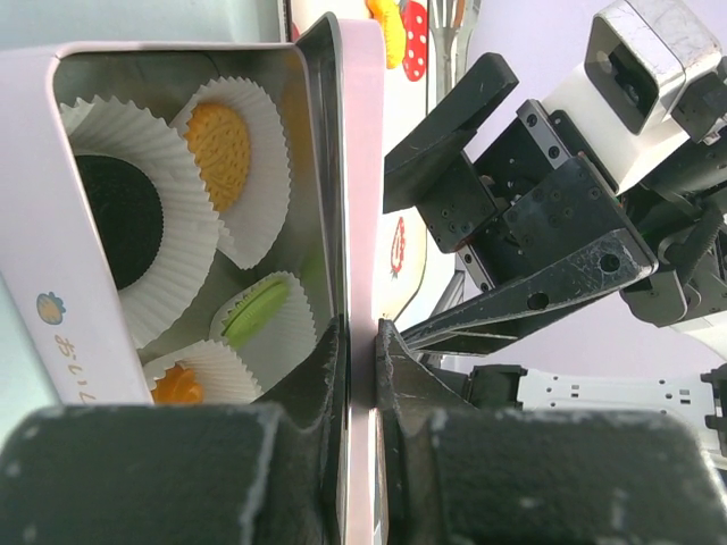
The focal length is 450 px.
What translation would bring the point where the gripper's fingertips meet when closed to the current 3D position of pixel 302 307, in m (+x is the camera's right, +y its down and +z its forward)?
(-0.032, -0.002, 0.082)

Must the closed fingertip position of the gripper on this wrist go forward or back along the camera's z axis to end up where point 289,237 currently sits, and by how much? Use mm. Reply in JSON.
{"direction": "forward", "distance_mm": 75}

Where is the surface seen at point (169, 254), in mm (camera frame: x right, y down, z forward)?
(-77, -8, 173)

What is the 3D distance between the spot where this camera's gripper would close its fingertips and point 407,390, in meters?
0.064

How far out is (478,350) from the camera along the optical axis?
0.242 meters

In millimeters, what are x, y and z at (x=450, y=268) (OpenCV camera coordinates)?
(143, -13, 767)

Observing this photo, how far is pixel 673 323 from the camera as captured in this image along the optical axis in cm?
28.3

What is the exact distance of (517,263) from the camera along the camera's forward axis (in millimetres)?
249

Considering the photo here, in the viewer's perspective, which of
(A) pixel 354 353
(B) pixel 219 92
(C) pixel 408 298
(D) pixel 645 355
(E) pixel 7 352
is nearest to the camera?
(A) pixel 354 353

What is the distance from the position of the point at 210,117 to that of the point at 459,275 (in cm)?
73.5

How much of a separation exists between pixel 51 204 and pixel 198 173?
62 mm

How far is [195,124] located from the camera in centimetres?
17.1

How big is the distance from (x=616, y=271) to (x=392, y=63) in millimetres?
262

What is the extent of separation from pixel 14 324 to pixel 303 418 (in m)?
0.122

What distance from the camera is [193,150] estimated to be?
174 millimetres

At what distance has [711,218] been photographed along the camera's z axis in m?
0.244

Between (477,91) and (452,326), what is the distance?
0.367ft

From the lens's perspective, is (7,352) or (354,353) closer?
(354,353)

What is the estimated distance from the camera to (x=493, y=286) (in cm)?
25.8

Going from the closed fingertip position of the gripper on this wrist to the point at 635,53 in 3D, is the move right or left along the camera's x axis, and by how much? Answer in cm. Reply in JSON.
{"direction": "right", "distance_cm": 9.9}

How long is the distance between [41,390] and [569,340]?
2.598ft

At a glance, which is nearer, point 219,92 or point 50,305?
point 50,305

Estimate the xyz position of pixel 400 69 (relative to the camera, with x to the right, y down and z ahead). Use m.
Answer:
(0.031, -0.195, 0.417)

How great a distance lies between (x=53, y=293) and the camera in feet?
0.404

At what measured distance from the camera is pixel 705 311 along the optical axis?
28.9 centimetres

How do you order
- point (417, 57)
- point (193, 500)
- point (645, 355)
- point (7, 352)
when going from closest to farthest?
point (193, 500) < point (7, 352) < point (417, 57) < point (645, 355)
